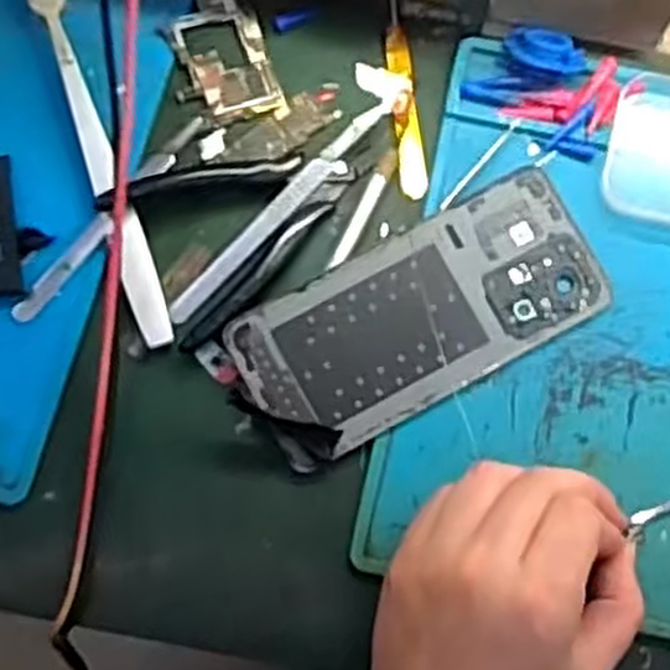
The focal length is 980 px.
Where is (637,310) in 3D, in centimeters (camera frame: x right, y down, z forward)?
(13.1, -1.1, 41.9)

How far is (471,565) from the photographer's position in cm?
34.6

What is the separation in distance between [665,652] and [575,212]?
0.188 metres

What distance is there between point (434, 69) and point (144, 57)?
13.1cm

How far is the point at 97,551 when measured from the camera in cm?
39.7

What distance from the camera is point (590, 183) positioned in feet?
1.410

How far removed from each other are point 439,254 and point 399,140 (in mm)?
60

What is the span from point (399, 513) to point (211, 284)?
12.7 cm

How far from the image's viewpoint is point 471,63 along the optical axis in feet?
1.477

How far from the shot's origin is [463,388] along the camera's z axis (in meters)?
0.411

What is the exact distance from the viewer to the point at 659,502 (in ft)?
1.308

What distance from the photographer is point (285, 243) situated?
430mm

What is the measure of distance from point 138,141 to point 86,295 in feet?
0.238

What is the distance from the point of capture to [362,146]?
438mm

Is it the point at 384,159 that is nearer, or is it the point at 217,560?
the point at 217,560

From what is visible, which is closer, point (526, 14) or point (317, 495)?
point (317, 495)

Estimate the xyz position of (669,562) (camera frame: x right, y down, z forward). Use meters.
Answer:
(0.137, 0.094, 0.392)

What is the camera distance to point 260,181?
0.437 m

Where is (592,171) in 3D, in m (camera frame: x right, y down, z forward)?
(0.114, -0.072, 0.432)

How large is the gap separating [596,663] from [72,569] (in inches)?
8.22
